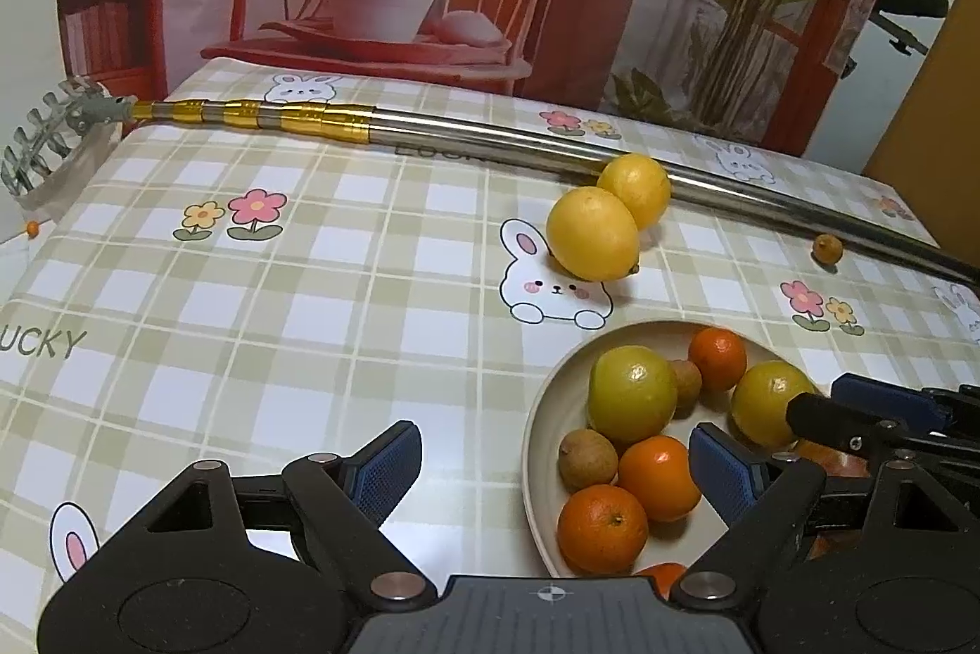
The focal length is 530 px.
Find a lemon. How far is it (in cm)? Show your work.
Position in the image: (592, 231)
Endpoints: (592, 186), (592, 281)
Size in the image = 281 - 186 = 95 px
Actual size ≈ 5.8 cm
Distance from the camera = focal length * actual size / size in the image = 530 * 5.8 / 95 = 32.4 cm
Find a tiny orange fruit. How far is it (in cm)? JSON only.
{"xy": [654, 473], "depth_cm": 21.5}
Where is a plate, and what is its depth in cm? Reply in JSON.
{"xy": [561, 406], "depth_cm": 25.1}
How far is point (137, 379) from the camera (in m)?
0.208
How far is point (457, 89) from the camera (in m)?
0.505
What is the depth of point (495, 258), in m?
0.337
